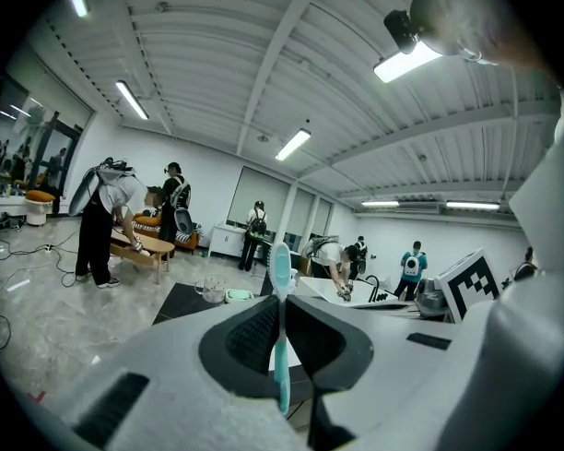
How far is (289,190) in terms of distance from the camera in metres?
4.44

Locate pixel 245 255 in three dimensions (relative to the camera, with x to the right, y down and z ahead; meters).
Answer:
(-0.799, 0.669, 2.957)

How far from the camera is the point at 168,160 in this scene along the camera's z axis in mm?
2890

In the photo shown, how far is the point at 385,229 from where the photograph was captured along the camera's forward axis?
4.28 metres

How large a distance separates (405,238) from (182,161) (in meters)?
6.99

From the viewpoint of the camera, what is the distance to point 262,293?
0.59m

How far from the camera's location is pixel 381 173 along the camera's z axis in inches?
107.33

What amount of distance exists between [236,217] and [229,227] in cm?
52.0

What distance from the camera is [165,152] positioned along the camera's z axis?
9.269 feet

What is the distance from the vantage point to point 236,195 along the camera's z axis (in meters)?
3.82

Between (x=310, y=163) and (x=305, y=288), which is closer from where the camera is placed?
(x=305, y=288)

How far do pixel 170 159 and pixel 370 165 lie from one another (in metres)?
4.88

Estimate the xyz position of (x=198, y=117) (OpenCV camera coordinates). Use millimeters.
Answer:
(-1776, -2328, 2286)

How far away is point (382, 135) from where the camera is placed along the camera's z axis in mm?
1695

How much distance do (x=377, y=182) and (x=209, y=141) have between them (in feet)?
14.79

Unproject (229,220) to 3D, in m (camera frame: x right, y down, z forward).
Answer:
(-1.473, -0.134, 3.796)

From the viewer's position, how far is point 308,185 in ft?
15.16

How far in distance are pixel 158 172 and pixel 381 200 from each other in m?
6.25

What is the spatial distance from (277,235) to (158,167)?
3.93 metres

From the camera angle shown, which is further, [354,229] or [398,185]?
[354,229]

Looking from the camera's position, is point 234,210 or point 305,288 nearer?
point 305,288

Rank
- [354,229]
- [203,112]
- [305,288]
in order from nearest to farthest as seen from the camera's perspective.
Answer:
[305,288] < [203,112] < [354,229]

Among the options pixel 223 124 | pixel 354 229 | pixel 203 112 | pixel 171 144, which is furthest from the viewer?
pixel 354 229
